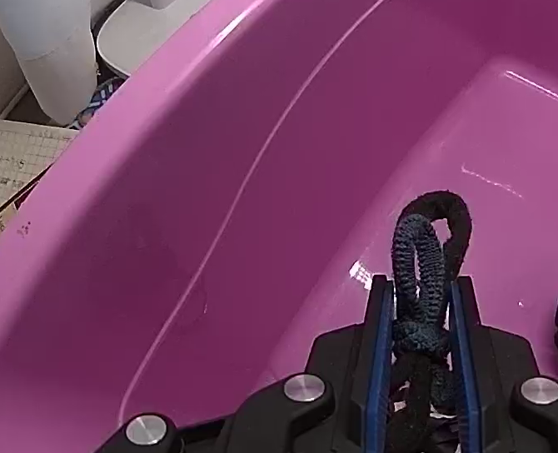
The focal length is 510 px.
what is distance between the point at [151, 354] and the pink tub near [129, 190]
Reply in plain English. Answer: Approximately 6.2 cm.
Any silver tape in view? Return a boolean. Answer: false
